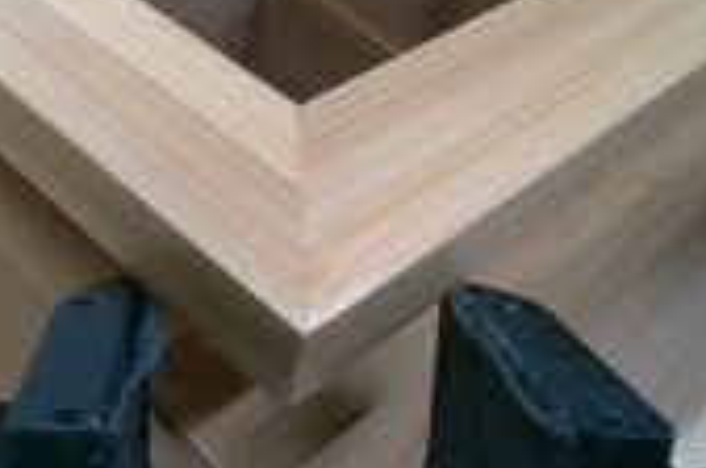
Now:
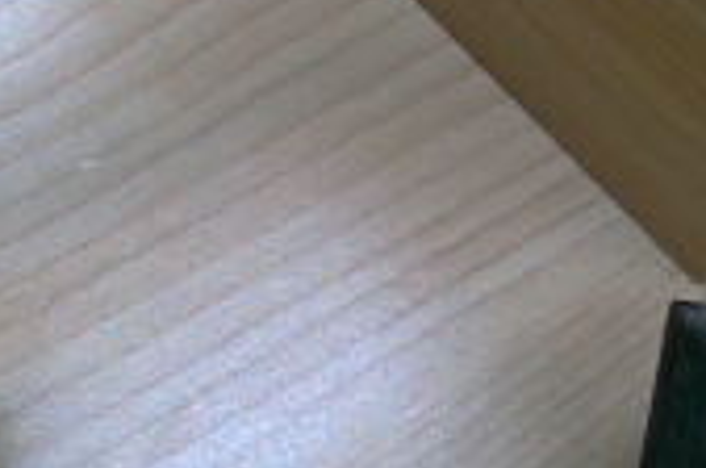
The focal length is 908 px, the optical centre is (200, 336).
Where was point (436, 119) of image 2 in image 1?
out of view
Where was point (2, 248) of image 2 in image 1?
out of view
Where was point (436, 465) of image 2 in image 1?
out of view
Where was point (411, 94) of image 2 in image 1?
out of view
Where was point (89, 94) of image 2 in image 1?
out of view
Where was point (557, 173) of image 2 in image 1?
out of view
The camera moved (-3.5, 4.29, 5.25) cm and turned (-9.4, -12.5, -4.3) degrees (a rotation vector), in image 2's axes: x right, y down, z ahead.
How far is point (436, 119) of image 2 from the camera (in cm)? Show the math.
Same point in image 1: out of view, so can't triangulate
Depth ≈ 12.5 cm
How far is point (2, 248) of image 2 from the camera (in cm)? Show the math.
Same point in image 1: out of view, so can't triangulate
Depth ≈ 11.6 cm
